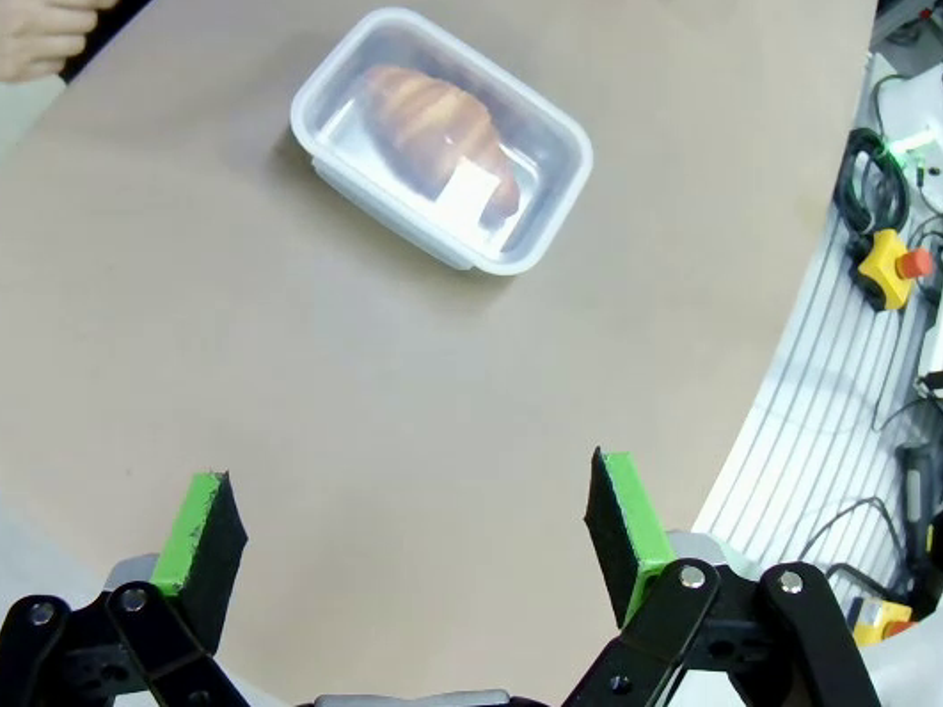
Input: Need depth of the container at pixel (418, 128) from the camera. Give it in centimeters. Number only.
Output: 43.9
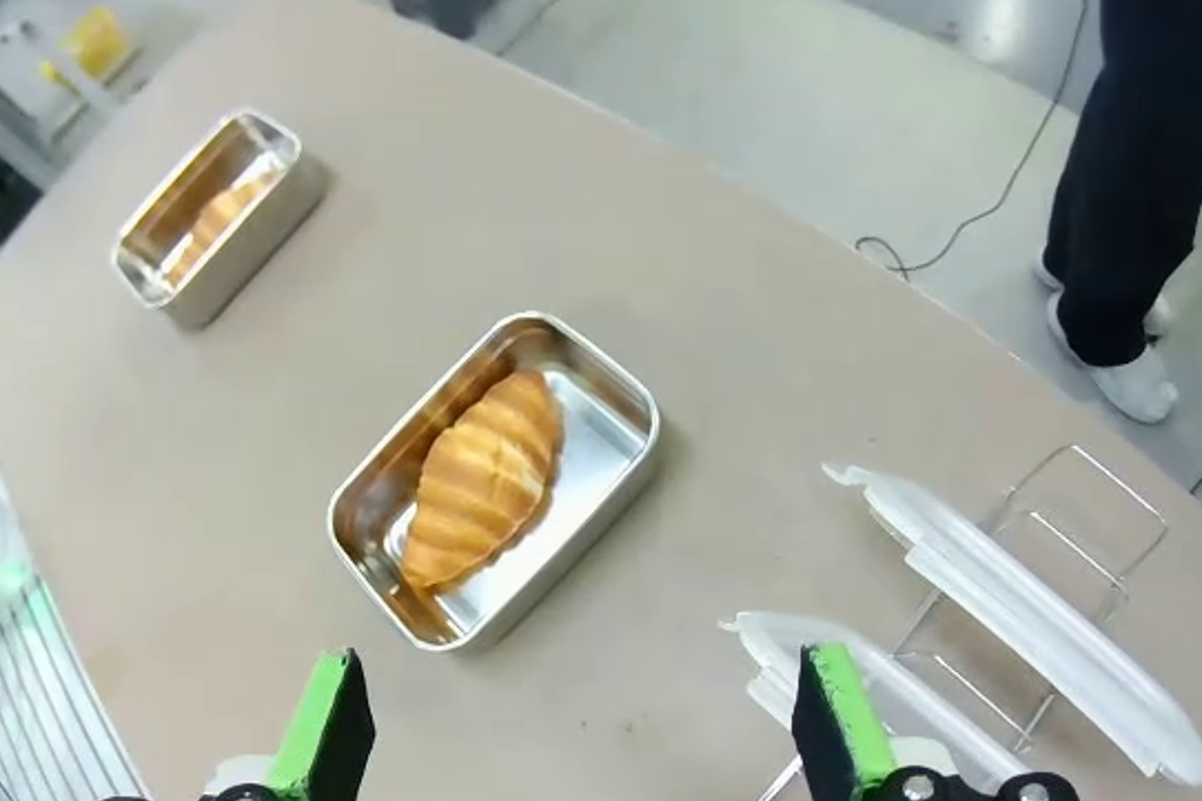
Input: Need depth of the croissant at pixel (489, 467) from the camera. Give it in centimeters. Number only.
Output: 45.2
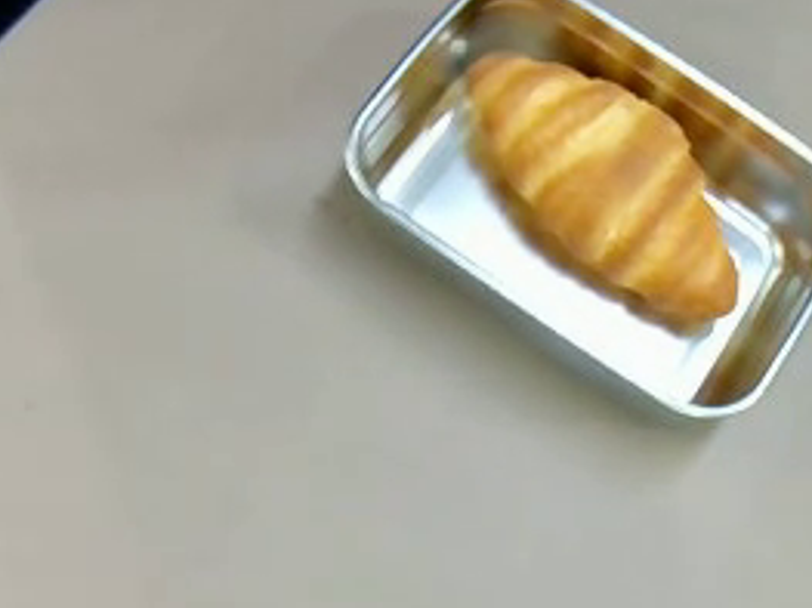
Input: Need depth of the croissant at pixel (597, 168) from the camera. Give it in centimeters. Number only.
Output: 43.6
